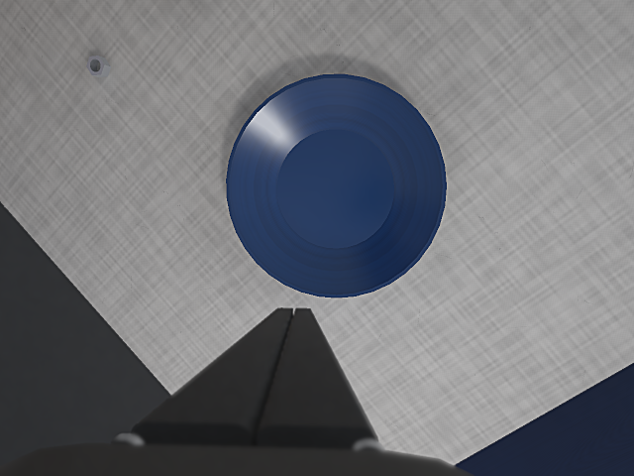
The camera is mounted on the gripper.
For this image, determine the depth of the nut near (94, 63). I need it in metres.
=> 0.341 metres.
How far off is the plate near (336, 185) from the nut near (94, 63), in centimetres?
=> 24.6 centimetres.
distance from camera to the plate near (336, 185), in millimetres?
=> 322 millimetres.
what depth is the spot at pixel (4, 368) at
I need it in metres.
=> 1.496 metres.
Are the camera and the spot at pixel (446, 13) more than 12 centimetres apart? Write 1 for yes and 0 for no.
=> 1
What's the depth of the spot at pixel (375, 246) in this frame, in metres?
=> 0.321 metres.
